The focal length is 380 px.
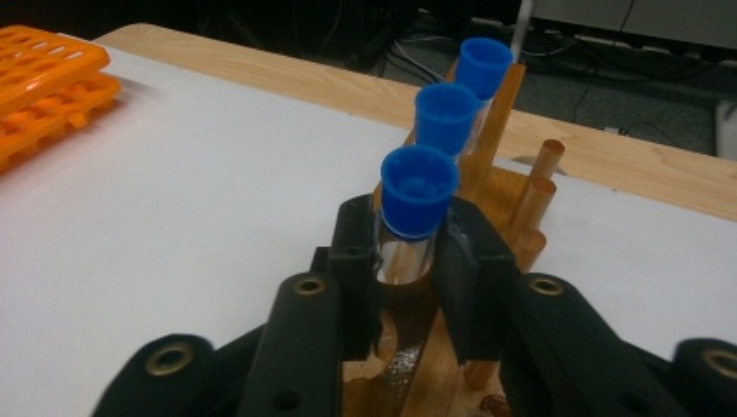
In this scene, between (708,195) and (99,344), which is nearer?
(99,344)

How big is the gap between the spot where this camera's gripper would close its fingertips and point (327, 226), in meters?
0.125

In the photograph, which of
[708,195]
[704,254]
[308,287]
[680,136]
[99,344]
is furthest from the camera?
[680,136]

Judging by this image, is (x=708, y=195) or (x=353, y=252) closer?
(x=353, y=252)

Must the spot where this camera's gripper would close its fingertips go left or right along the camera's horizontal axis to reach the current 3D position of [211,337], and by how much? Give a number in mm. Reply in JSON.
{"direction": "left", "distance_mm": 87}

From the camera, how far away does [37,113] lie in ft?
0.928

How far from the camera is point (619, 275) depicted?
0.670 feet

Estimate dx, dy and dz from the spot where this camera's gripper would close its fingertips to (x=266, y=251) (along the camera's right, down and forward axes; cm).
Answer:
(-6.8, 1.9, 11.0)

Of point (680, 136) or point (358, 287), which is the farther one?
point (680, 136)

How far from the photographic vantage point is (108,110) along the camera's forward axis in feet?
1.079

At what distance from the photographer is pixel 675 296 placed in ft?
0.640

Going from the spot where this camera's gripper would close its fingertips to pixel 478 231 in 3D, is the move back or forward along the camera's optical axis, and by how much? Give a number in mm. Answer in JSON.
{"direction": "back", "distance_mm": 31}

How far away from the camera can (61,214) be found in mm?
246

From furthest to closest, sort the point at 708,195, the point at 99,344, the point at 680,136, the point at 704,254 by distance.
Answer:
the point at 680,136, the point at 708,195, the point at 704,254, the point at 99,344

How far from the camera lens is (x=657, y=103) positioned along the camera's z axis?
1425 millimetres

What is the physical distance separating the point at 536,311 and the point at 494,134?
10.5 centimetres

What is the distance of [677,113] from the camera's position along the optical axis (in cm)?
137.8

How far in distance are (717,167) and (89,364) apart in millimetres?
430

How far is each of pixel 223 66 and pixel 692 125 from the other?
5.262 ft

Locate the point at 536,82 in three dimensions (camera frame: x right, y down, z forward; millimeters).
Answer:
(691, -516, 1545)

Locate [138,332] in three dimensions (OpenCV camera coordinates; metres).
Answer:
(-0.116, 0.063, 0.189)

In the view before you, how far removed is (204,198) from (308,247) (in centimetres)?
8.5

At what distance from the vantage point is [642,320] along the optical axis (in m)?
0.187

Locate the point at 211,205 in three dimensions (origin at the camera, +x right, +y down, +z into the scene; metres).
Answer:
(-0.103, -0.001, 0.248)

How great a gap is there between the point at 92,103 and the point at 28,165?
66mm

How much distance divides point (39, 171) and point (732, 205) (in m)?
0.497

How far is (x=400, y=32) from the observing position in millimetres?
1821
